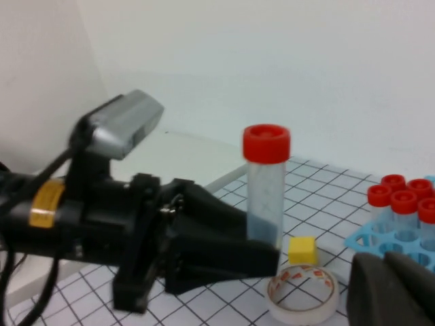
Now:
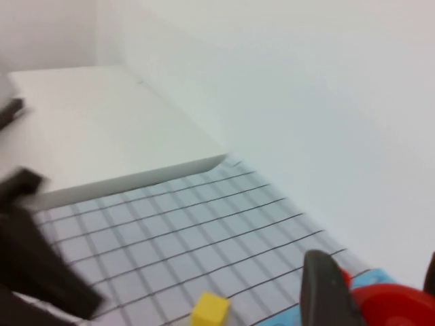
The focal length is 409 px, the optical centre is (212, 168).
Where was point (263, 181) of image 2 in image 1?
[304, 159]
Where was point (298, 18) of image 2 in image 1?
[283, 14]
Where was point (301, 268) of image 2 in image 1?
[365, 204]
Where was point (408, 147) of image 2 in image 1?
[407, 67]
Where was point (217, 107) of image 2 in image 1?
[244, 116]
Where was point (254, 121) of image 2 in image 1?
[278, 111]
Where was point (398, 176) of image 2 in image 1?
[410, 94]
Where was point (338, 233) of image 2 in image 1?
[383, 168]
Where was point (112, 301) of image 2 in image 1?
hidden
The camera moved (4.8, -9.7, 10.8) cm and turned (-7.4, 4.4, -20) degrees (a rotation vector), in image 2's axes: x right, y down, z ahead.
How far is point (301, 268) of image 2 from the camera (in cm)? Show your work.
Match in image 1: (365, 204)
Lens distortion: small
Without the rotation = (365, 204) rotated by (7.4, -4.4, 20) degrees = (318, 195)
Shift in y = 195 − 268 = -73 px
Pixels from centre = 195 − 168 = 27 px
Depth = (focal length × move down − pixels from centre × move ahead) ÷ shift = (409 × (-9.7) − 27 × 10.8) ÷ (-73) = (-3967.3 − 291.6) ÷ (-73) = -4258.9 ÷ (-73) = 58.3 cm
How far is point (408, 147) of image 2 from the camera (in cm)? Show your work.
Match in image 1: (407, 67)
Lens distortion: small
Without the rotation = (407, 67) rotated by (7.4, -4.4, 20) degrees = (407, 83)
Shift in y = 83 − 147 = -64 px
Pixels from centre = 83 − 168 = -85 px
Depth = (focal length × move down − pixels from centre × move ahead) ÷ shift = (409 × (-9.7) − (-85) × 10.8) ÷ (-64) = (-3967.3 − (-918)) ÷ (-64) = -3049.3 ÷ (-64) = 47.6 cm
